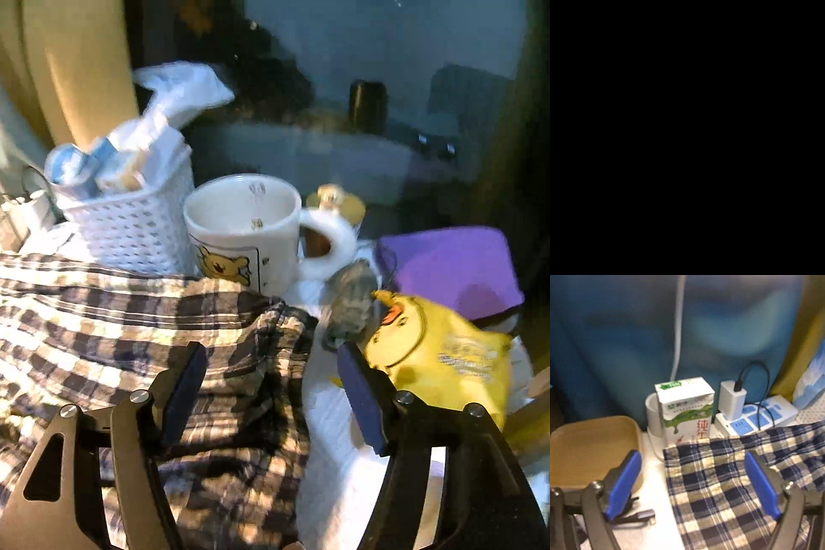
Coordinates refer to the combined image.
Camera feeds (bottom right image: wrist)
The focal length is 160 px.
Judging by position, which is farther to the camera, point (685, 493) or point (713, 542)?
point (685, 493)

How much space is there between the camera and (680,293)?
0.121m

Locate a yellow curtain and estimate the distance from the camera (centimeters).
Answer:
(809, 329), 18.6 centimeters

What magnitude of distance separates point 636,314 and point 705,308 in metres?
0.074

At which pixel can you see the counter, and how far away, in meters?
[653,493], 0.200 meters

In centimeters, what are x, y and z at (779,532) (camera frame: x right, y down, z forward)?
(3.6, 4.8, 4.2)

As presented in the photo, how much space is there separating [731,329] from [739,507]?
0.225 meters

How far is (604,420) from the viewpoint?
0.223 m

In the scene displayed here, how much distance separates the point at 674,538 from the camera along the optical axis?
15.2 centimetres

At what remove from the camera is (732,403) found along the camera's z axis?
252mm

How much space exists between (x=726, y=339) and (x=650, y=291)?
107 millimetres

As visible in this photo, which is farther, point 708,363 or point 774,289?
point 708,363

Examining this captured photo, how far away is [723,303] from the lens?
0.455 ft

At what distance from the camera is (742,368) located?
227mm

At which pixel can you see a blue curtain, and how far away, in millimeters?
(614, 329), 152 millimeters

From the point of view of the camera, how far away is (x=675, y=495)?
19.7 centimetres

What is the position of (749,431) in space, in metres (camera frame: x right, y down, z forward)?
(0.105, 0.032, 0.255)

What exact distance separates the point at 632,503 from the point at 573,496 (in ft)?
0.453

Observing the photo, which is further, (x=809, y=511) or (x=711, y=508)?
(x=711, y=508)

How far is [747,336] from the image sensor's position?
176mm
